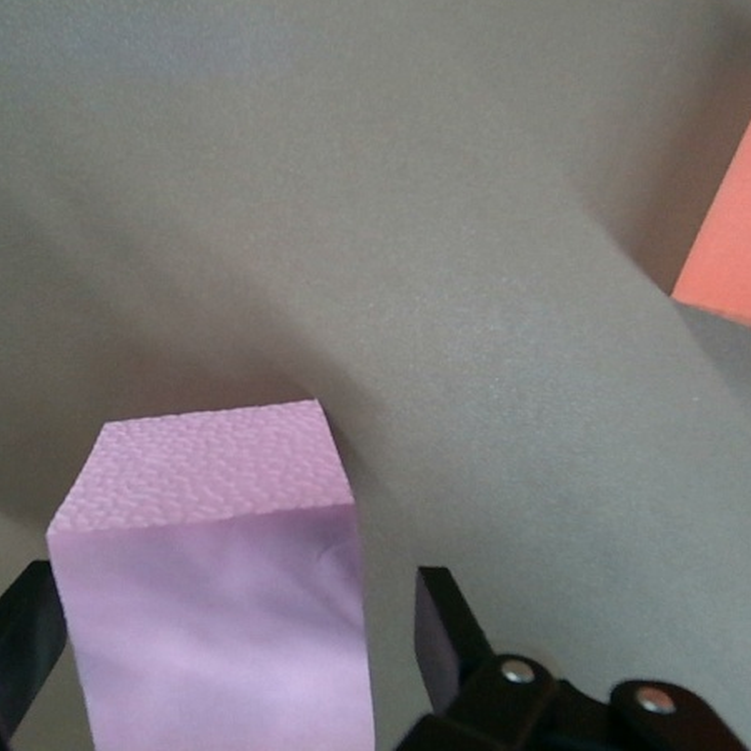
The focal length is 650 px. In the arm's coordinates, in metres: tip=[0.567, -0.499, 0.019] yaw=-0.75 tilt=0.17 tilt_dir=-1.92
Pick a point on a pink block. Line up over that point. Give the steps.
Pink block: pixel (212, 585)
Spot straight below the gripper: (241, 602)
Offset right in the image ≈ -0.005 m
Offset up in the image ≈ 0.028 m
Image right, in the arm's axes = (cos(yaw), sin(yaw)) = (cos(-0.75), sin(-0.75)) = (0.732, -0.682)
Image up, in the arm's axes = (-sin(yaw), cos(yaw)) = (0.682, 0.732)
Move = offset right × image right + offset up × image up = -0.005 × (0.732, -0.682) + 0.028 × (0.682, 0.732) = (0.015, 0.024) m
Goal = tip + move = (0.567, -0.499) + (0.015, 0.024) = (0.582, -0.475) m
Length of the move = √(0.015² + 0.024²) = 0.028 m
Lined up to begin with (within 0.02 m)? 0.028 ≥ 0.02, so no
